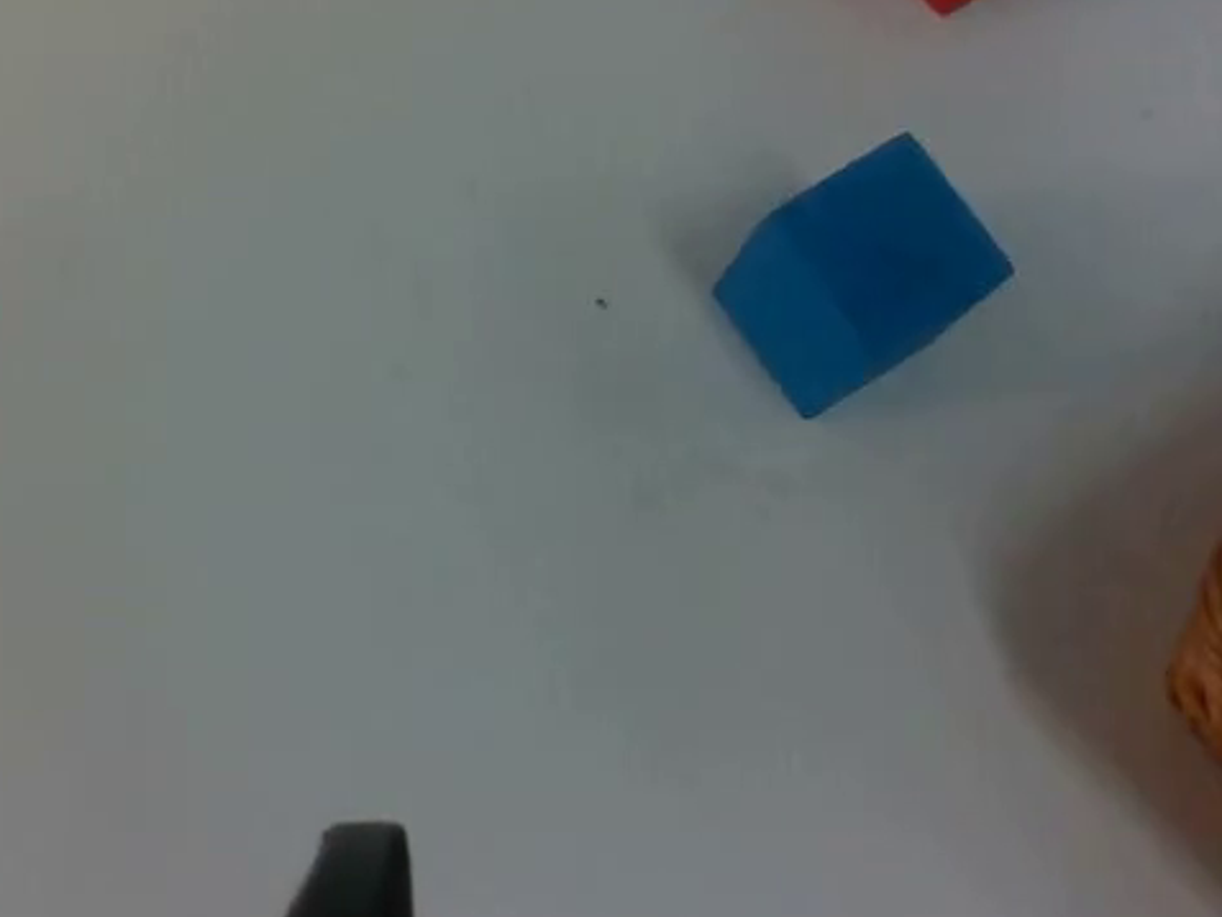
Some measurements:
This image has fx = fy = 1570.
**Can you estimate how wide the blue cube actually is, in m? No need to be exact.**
0.07

